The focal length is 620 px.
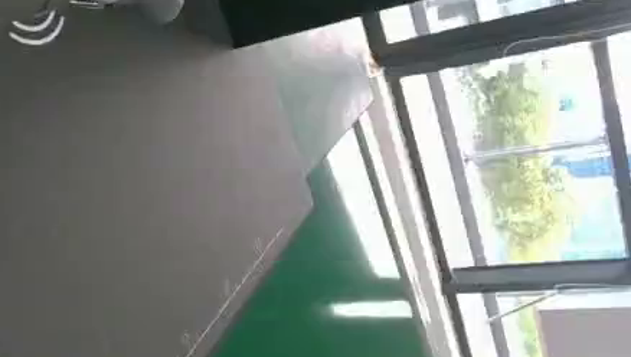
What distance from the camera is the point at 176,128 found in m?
0.355

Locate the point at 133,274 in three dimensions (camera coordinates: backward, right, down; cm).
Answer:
(-29.7, -8.8, 4.6)

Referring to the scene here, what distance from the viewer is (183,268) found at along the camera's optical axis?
1.130ft

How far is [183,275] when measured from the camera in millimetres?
343

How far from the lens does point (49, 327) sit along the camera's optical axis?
0.238m

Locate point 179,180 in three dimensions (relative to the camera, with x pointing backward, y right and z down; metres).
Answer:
(-0.352, -0.079, 0.001)

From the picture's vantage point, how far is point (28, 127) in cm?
24.1

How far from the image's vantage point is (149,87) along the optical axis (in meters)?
0.333

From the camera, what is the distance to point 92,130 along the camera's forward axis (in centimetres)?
28.2

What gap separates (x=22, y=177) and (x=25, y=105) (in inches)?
1.20

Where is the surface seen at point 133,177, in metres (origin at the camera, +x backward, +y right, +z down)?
(-0.308, -0.093, 0.000)

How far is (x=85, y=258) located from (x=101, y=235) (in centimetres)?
1.6

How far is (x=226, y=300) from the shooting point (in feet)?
1.271

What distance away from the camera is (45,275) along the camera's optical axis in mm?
241
